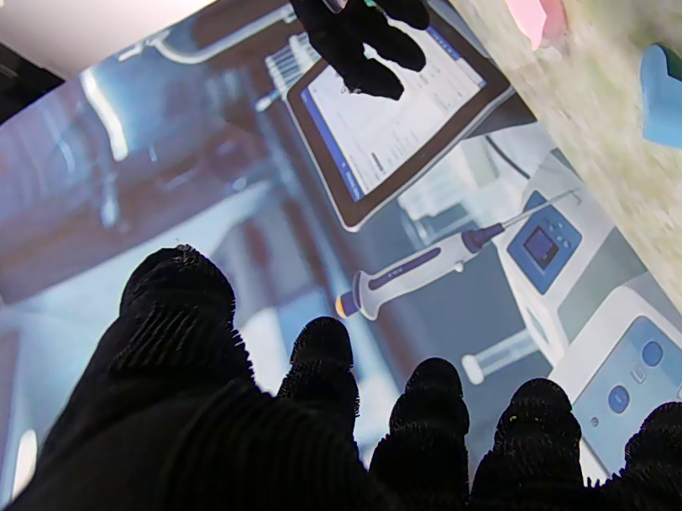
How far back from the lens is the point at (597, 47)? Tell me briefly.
About 33.9 cm from the camera.
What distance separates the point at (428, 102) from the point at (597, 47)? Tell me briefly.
Approximately 46.0 cm.
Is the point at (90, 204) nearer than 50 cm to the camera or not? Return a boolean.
False
